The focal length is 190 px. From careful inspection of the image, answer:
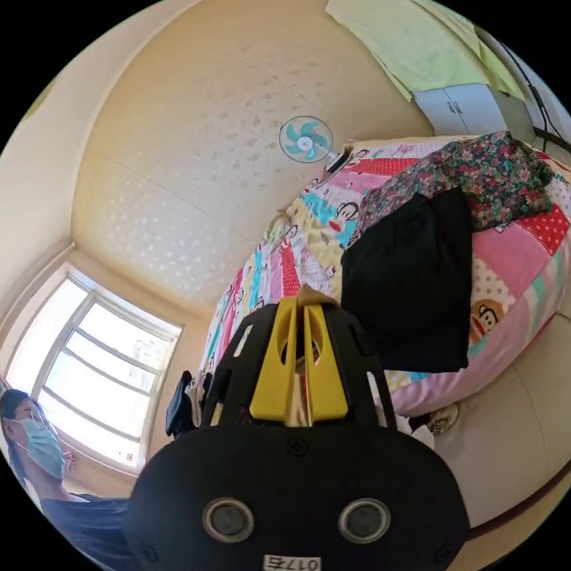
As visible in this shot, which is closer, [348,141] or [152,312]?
[348,141]

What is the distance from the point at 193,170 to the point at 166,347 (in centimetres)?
210.5

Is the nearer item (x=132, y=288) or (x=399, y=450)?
(x=399, y=450)

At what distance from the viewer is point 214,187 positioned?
1.632 metres

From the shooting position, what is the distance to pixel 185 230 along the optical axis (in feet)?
6.063

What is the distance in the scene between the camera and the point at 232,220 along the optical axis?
1.826 metres

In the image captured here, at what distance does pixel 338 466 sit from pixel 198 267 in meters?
2.337

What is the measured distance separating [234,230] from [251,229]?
183 mm

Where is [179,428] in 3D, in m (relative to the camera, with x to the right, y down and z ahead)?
(-0.739, 0.924, 0.895)

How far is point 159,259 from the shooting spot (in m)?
2.003

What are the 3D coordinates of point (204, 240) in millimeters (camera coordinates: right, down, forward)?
(-891, -501, 1926)

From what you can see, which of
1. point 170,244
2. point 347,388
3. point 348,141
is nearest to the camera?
point 347,388

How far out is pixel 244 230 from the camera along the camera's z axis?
6.205 feet

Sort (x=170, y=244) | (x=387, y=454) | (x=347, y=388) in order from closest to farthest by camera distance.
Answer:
(x=387, y=454)
(x=347, y=388)
(x=170, y=244)

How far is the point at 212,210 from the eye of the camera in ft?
5.753

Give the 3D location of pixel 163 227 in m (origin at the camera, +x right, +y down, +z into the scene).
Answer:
(-1.362, -0.672, 1.804)

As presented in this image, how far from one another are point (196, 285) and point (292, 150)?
1857 mm

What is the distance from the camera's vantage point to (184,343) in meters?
2.128

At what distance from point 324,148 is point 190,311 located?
96.16 inches

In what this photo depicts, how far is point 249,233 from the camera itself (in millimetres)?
1907

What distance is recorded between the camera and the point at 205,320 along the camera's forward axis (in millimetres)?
2425

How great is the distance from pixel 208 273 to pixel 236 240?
0.556 meters

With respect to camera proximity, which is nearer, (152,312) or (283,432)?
(283,432)
